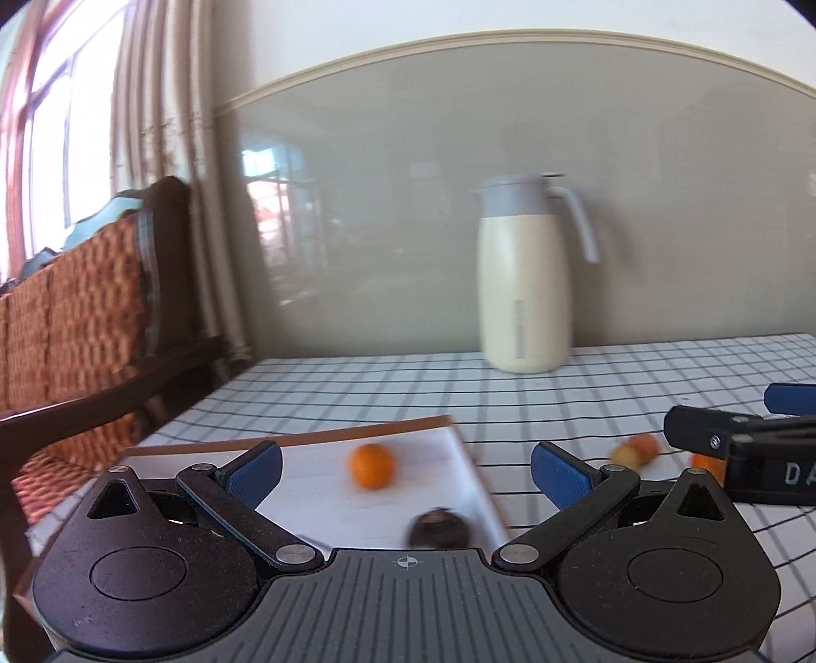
Give your best guess for how wide the large orange at [372, 466] is.
a: 121 mm b: 69 mm c: 39 mm
=> c
I need to know which is nearer the camera, the cream thermos jug or the shallow brown-rimmed box.
a: the cream thermos jug b: the shallow brown-rimmed box
=> b
Distance of the large orange at [372, 466] from the lens?
a: 302 mm b: 213 mm
=> a
